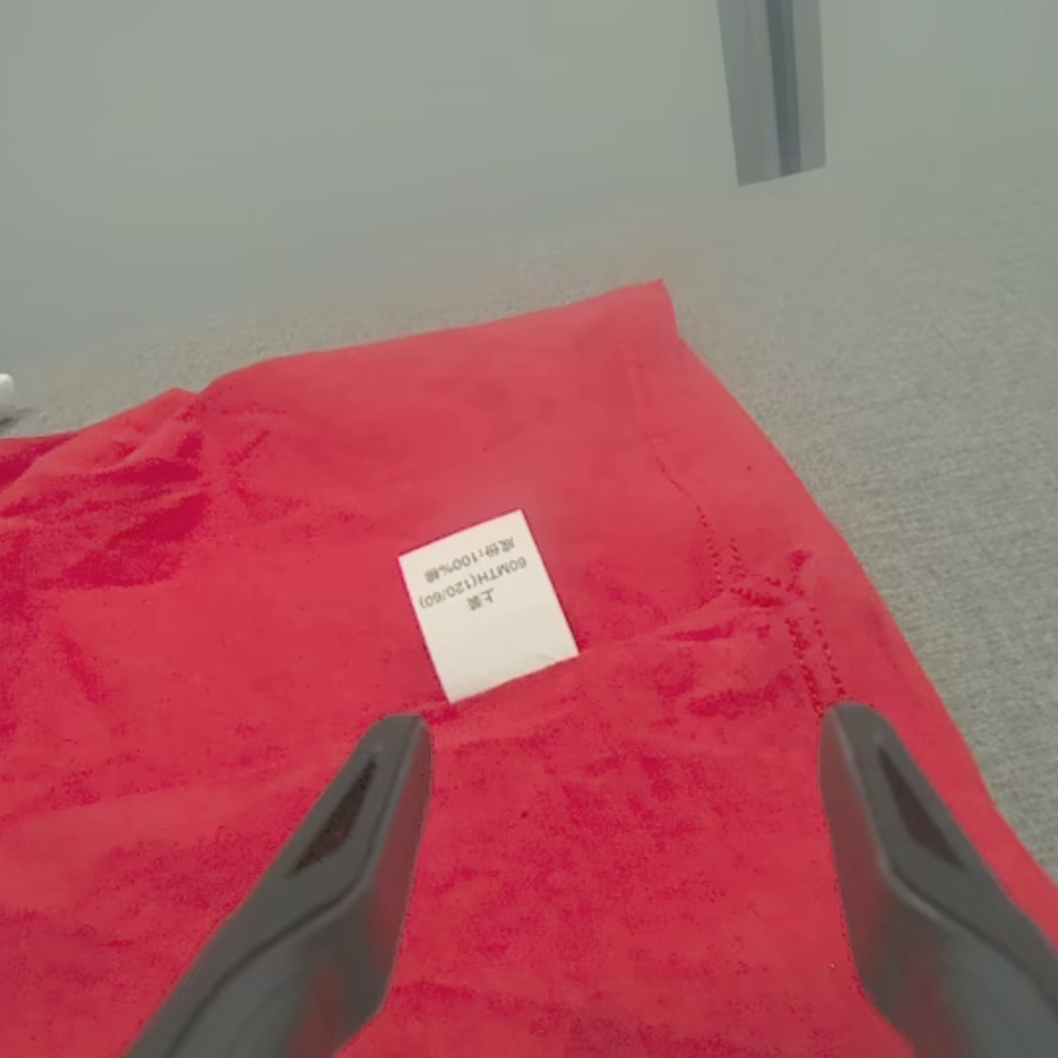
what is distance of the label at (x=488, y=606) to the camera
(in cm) Around 17.5 cm.
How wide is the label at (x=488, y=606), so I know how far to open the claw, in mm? Something like 24 mm.
